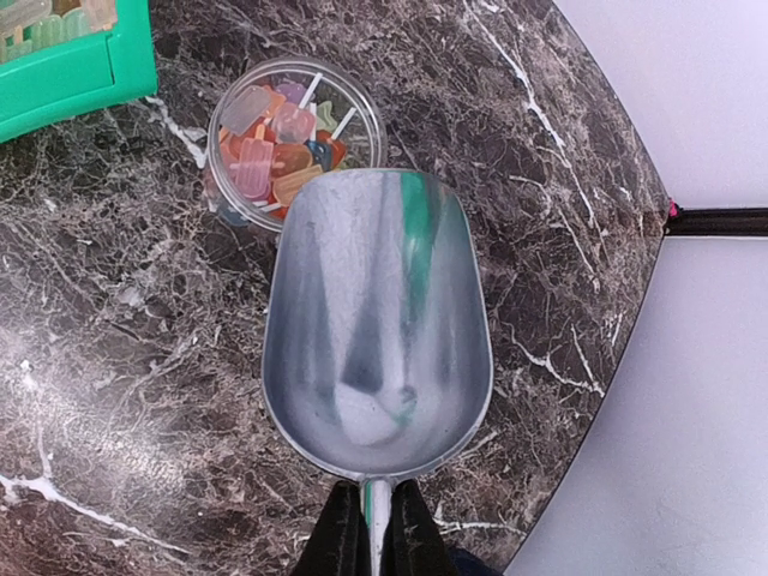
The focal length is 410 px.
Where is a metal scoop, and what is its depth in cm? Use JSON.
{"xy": [377, 371], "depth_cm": 9.7}
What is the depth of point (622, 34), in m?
0.342
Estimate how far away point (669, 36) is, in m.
0.306
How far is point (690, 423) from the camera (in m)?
0.351
